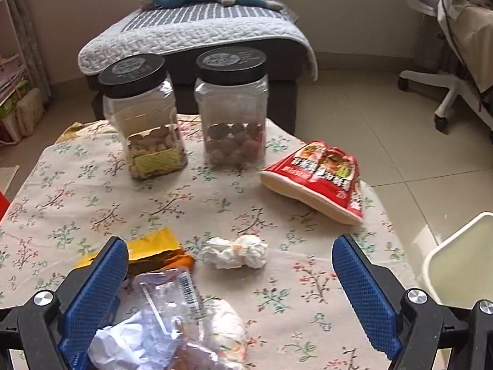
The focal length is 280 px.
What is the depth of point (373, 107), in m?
1.001
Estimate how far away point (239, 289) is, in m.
0.284
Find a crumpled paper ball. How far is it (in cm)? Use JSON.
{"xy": [120, 354], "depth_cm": 17.2}
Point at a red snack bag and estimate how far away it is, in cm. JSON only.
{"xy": [318, 177], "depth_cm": 33.5}
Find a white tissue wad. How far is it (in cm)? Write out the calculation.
Location: (236, 251)
Edge pixels: (200, 251), (266, 251)
Span in pixels = 266 − 200 = 66 px
Actual span ≈ 7.2 cm
Depth = focal length × actual span / span in pixels = 280 × 7.2 / 66 = 30.5 cm
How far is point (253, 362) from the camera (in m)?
0.223
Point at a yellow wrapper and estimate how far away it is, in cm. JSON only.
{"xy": [155, 251], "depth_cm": 29.1}
